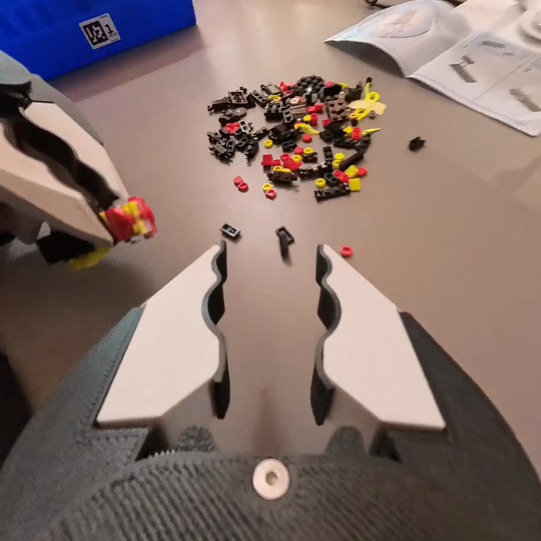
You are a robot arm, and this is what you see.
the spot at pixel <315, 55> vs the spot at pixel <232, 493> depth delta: 31.2 centimetres
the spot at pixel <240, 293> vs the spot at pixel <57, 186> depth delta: 7.0 centimetres
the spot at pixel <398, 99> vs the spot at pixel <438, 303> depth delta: 10.7 centimetres
